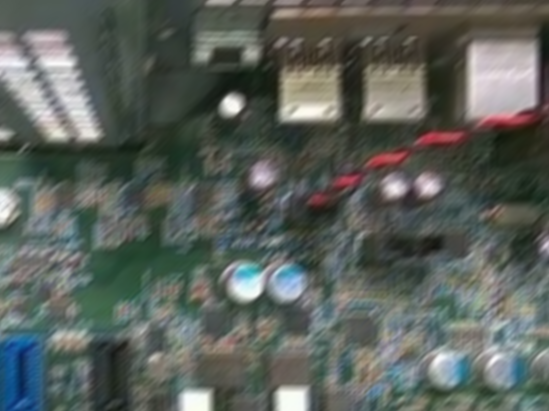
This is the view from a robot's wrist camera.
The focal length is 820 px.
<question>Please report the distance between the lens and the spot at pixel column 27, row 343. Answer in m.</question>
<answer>0.176 metres.</answer>
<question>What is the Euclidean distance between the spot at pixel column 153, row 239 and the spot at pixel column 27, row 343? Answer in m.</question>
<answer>0.038 metres.</answer>
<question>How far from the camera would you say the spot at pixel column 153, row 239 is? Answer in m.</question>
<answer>0.190 metres.</answer>
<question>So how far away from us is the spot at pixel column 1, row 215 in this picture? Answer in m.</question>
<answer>0.183 metres.</answer>
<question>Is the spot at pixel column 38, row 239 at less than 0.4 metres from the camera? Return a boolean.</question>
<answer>True</answer>
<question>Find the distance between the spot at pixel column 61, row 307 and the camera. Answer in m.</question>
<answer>0.185 metres.</answer>
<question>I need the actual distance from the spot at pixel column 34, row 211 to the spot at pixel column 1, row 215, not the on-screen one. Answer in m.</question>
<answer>0.008 metres.</answer>
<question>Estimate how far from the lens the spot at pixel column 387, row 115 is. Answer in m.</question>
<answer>0.184 metres.</answer>
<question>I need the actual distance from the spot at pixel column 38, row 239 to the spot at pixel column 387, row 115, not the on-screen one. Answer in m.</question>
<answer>0.082 metres.</answer>
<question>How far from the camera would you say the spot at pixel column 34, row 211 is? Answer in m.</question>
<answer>0.186 metres.</answer>
